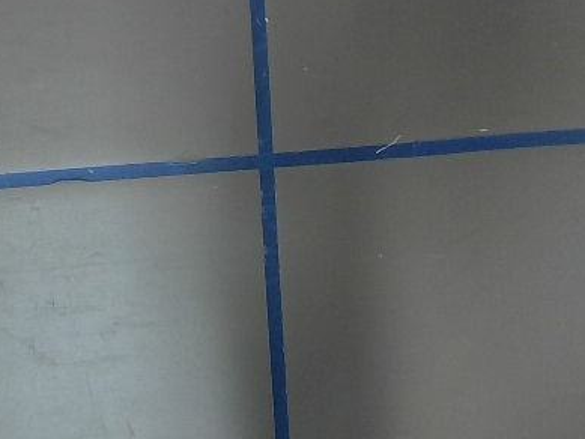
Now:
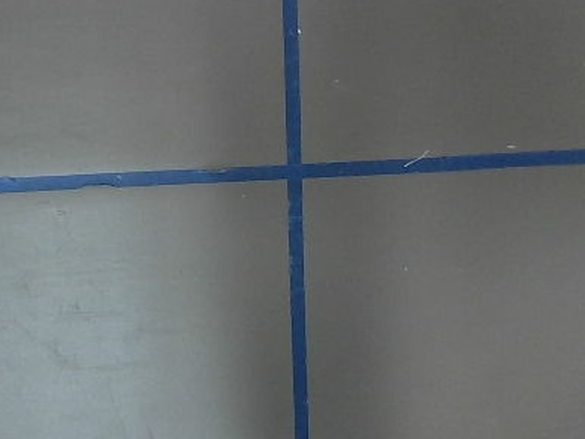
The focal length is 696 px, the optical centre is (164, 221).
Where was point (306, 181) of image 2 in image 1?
[277, 170]
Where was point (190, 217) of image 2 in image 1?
[163, 209]
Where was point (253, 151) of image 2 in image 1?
[224, 141]
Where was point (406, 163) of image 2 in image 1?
[378, 149]
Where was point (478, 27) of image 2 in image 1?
[447, 10]
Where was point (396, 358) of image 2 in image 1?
[374, 346]
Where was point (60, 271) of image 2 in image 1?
[35, 267]
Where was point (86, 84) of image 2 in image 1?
[54, 80]
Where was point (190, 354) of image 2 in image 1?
[167, 346]
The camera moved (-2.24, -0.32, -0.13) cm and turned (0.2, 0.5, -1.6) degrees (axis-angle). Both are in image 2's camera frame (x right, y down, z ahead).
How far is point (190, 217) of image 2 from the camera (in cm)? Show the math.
Same point in image 1: (163, 209)
Lens distortion: small
With the camera's turn undone = (163, 209) rotated by (-0.2, -0.5, 1.6) degrees = (157, 211)
Parallax in x = 157 − 190 = -33 px
Pixels from centre = 157 − 164 = -7 px
Depth = (focal length × move right − pixels from centre × move ahead) ÷ parallax = (696 × (-2.24) − (-7) × (-0.13)) ÷ (-33) = (-1559.04 − 0.91) ÷ (-33) = -1559.95 ÷ (-33) = 47.3 cm
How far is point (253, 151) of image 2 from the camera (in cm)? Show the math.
Same point in image 1: (224, 141)
Lens distortion: small
With the camera's turn undone = (224, 141) rotated by (-0.2, -0.5, 1.6) degrees = (220, 145)
Parallax in x = 220 − 253 = -33 px
Pixels from centre = 220 − 164 = 56 px
Depth = (focal length × move right − pixels from centre × move ahead) ÷ parallax = (696 × (-2.24) − 56 × (-0.13)) ÷ (-33) = (-1559.04 − (-7.28)) ÷ (-33) = -1551.76 ÷ (-33) = 47.0 cm
